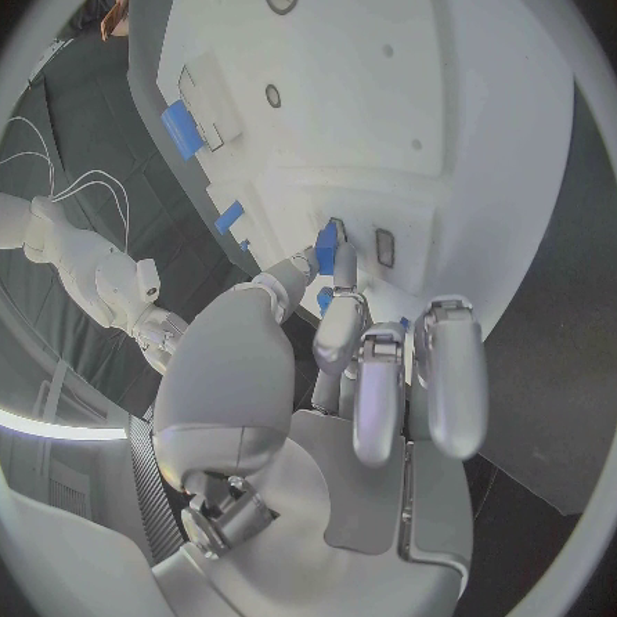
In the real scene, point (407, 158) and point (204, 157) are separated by 29 centimetres, point to point.
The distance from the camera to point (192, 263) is 90 centimetres.
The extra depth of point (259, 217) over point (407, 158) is 14 centimetres.
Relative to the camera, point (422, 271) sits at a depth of 10 centimetres.
